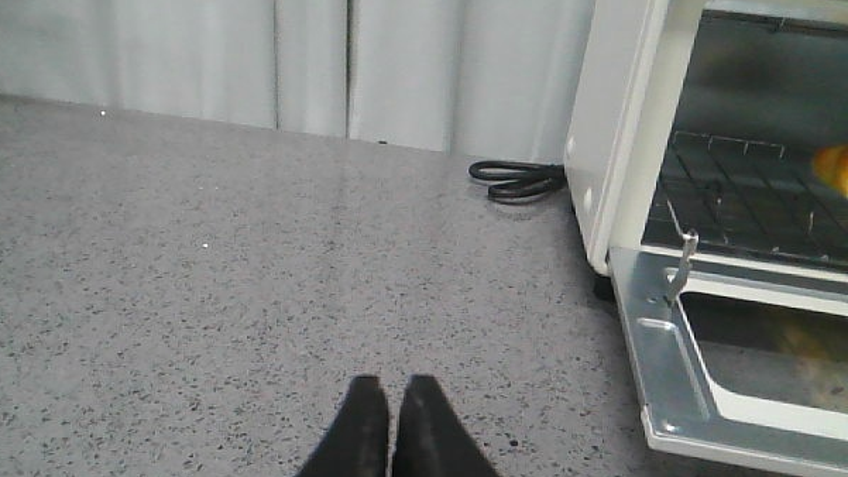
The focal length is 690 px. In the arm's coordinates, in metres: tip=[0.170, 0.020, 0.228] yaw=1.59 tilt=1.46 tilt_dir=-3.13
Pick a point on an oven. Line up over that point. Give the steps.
Oven: pixel (637, 103)
Going straight down, the gripper lands: below the picture
Gap right in the picture ≈ 0.129 m
Gap up in the picture ≈ 0.268 m
Picture right, in the arm's axes = (cos(yaw), sin(yaw)) = (cos(1.59), sin(1.59)) = (-0.019, 1.000)
Picture up, in the arm's axes = (-sin(yaw), cos(yaw)) = (-1.000, -0.019)
Move = gap right × picture right + gap up × picture up = 0.129 × (-0.019, 1.000) + 0.268 × (-1.000, -0.019) = (-0.270, 0.124) m
New position = tip + move = (0.170, 0.020) + (-0.270, 0.124) = (-0.100, 0.144) m
Distance to move = √((-0.270)² + 0.124²) = 0.297 m
Already lined up (within 0.02 m)? 0.297 ≥ 0.02, so no
